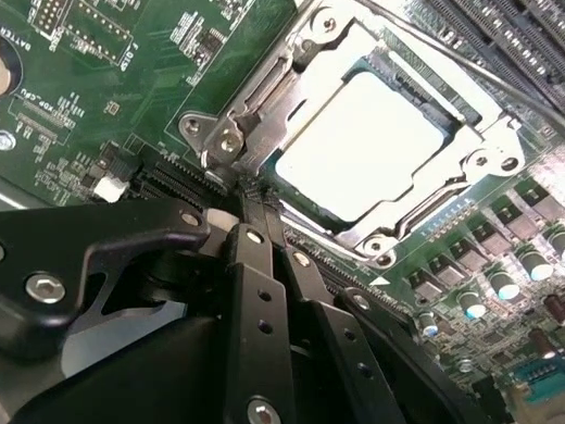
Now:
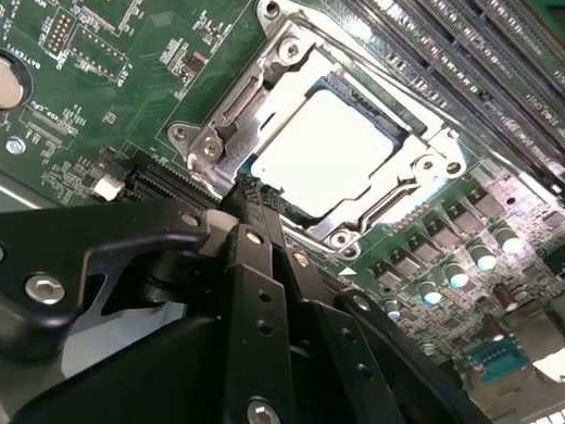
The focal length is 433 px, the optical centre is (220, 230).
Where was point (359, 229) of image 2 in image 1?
[396, 235]
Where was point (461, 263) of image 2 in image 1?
[509, 272]
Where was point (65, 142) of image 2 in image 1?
[61, 137]
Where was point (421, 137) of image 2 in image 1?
[474, 128]
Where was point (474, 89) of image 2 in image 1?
[541, 71]
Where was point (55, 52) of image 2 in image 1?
[48, 30]
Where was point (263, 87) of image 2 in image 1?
[292, 70]
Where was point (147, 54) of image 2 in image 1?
[155, 32]
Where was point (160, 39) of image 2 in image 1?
[170, 13]
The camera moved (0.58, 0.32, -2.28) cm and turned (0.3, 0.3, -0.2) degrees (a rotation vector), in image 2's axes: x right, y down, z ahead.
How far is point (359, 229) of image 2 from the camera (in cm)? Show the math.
Same point in image 1: (396, 235)
Lens distortion: small
Corrected for the turn = (396, 235) rotated by (-0.3, -0.3, 0.2) degrees = (393, 238)
Disparity in x = 393 - 359 = 34 px
Pixels from centre = 393 - 220 = 173 px
Depth = (focal length * move right - pixels from centre * move ahead) / disparity = (433 * 0.58 - 173 * (-2.28)) / 34 = (251.14 - (-394.44)) / 34 = 645.58 / 34 = 19.0 cm
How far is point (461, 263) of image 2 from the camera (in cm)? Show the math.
Same point in image 1: (509, 272)
Lens distortion: small
Corrected for the turn = (509, 272) rotated by (-0.3, -0.3, 0.2) degrees = (506, 275)
Disparity in x = 506 - 461 = 45 px
Pixels from centre = 506 - 220 = 286 px
Depth = (focal length * move right - pixels from centre * move ahead) / disparity = (433 * 0.58 - 286 * (-2.28)) / 45 = (251.14 - (-652.08)) / 45 = 903.22 / 45 = 20.1 cm
